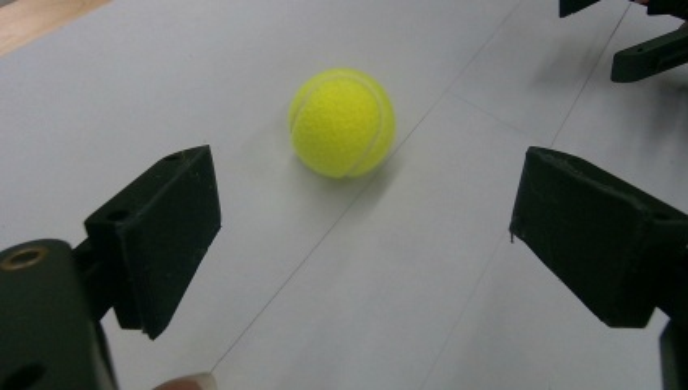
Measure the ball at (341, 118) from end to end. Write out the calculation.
Physical span ≈ 6.4 cm
Opposite edges: (341, 69), (341, 177)
Span in pixels = 177 − 69 = 108 px
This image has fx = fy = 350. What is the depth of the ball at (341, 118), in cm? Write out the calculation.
Distance = focal length × physical span / span in pixels = 350 × 6.4 / 108 = 20.7 cm
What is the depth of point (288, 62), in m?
0.298
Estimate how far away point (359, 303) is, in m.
0.201
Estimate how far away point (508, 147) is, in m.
0.270
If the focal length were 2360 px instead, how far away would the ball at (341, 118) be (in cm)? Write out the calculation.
Distance = focal length × physical span / span in pixels = 2360 × 6.4 / 108 = 139.9 cm
